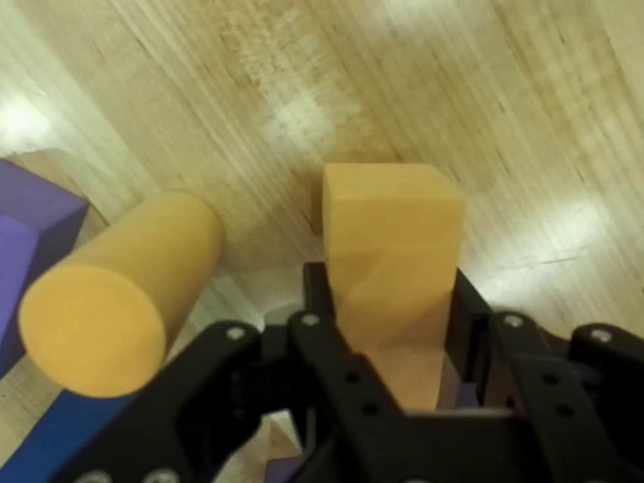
- Distance (the surface at (606, 289), the surface at (82, 348)): 7.5 inches
- nearest pick (the upright orange cylinder @ (95, 329), the blue block @ (59, 437)): The upright orange cylinder
- the orange arch @ (393, 222) depth: 5.5 inches
- line length the surface at (591, 157) to the blue block @ (59, 437): 8.5 inches
- the surface at (56, 257) / the surface at (447, 204) distance: 5.6 inches
- spatial distance the orange arch @ (393, 222) to the upright orange cylinder @ (95, 329): 3.3 inches
